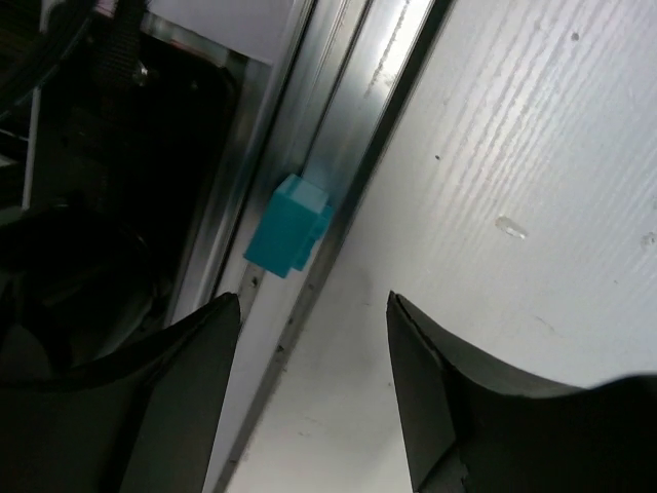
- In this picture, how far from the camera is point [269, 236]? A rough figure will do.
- 153 mm
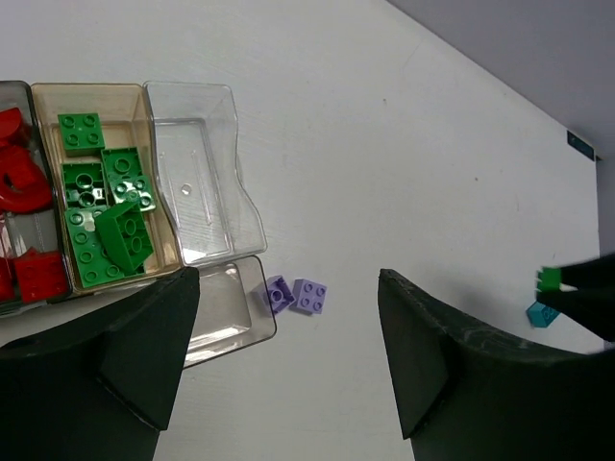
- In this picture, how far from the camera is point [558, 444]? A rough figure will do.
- 50 mm
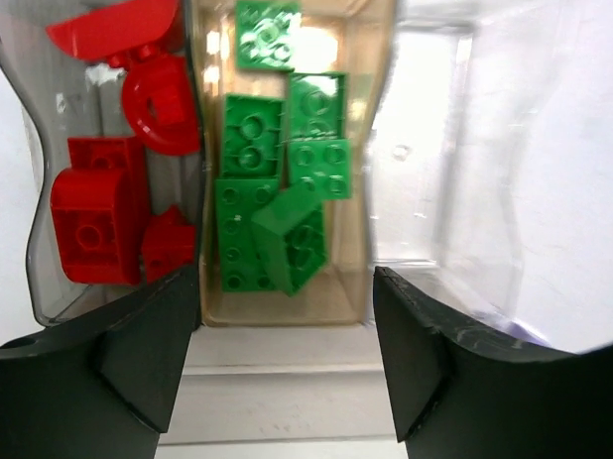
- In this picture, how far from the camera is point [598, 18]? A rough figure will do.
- 227 mm
